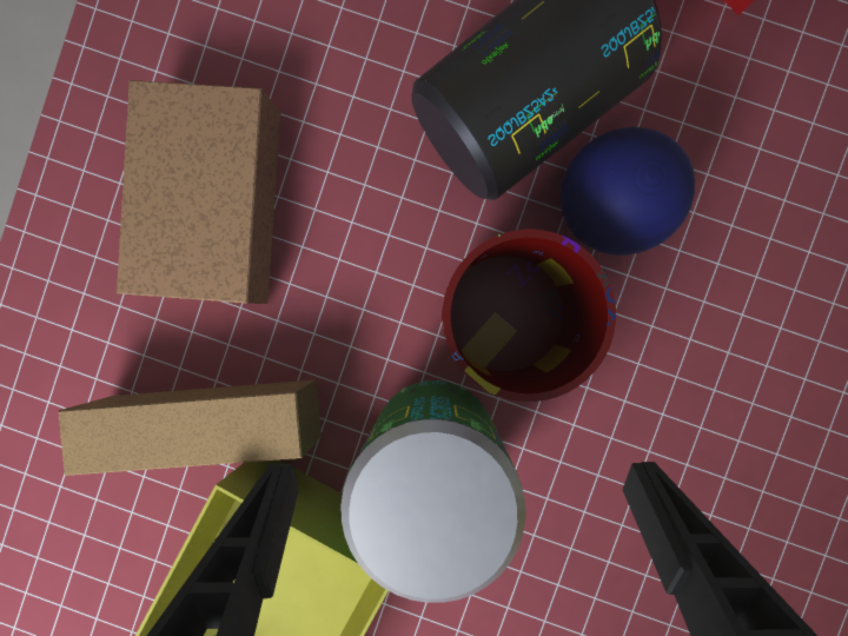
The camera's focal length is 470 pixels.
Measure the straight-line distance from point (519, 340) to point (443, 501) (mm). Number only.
130
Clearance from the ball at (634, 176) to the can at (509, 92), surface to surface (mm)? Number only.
7
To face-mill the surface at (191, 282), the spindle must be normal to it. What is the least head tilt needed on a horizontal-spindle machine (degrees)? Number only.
90
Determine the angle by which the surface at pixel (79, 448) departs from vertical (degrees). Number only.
90
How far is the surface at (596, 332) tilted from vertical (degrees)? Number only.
0
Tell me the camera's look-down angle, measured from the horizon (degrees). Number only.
88
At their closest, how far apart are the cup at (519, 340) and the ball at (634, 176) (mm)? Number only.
16
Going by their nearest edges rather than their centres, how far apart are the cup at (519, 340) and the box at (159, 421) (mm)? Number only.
85
